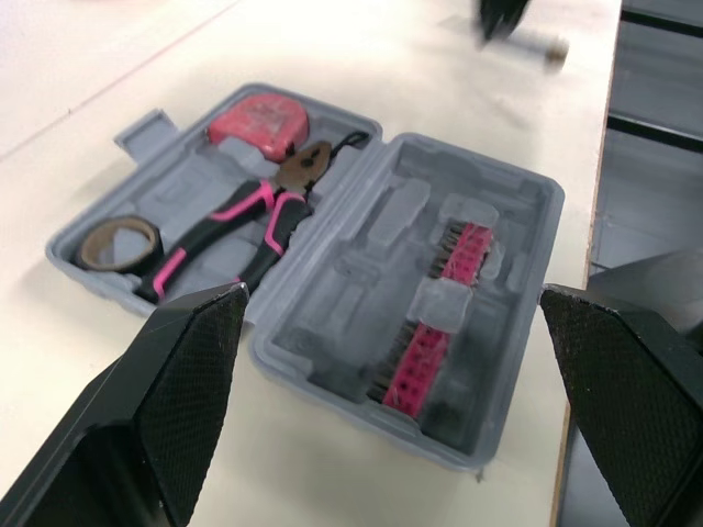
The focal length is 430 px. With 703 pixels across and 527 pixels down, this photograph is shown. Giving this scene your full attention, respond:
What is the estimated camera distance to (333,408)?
0.185 meters

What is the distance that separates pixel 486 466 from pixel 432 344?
0.059 metres

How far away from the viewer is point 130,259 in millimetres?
236

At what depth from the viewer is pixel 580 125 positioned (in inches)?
14.55

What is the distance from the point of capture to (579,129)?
1.199 ft

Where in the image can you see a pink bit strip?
(419, 369)

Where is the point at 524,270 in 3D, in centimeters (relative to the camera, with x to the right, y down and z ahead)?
(9.8, 0.5, 24.9)

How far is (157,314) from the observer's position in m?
0.077

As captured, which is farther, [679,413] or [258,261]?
[258,261]

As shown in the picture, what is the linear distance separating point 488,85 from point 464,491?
34.9cm

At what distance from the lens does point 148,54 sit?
0.403 metres

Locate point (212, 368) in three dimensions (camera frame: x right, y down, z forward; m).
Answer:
(-0.026, 0.020, 0.080)

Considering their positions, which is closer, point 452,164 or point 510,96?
point 452,164

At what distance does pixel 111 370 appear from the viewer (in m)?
0.064

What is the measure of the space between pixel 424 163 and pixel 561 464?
0.197 meters

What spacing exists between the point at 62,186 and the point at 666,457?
1.143ft

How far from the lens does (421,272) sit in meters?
0.246

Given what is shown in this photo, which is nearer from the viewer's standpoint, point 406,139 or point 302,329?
point 302,329
